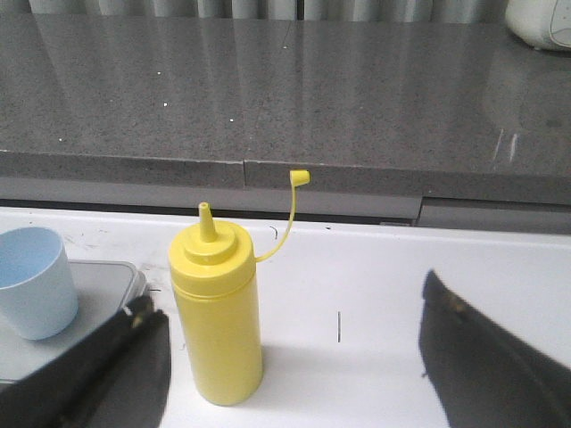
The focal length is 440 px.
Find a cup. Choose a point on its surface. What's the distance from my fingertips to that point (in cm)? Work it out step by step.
Where the fingertips would meet: at (294, 324), depth ≈ 11.7 cm
Cup: at (38, 294), depth ≈ 35.4 cm
Ahead = object depth - fingertip depth = 35.4 - 11.7 = 23.7 cm
Right of the fingertips ≈ -19.8 cm
Down from the fingertips ≈ 4.1 cm
Total distance = √(ahead² + right² + down²) = √(23.7² + (-19.8)² + 4.1²) = 31.2 cm
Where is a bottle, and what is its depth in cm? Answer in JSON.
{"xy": [212, 260], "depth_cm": 29.5}
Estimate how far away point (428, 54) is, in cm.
83.9
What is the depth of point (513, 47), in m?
0.865
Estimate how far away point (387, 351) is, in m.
0.432
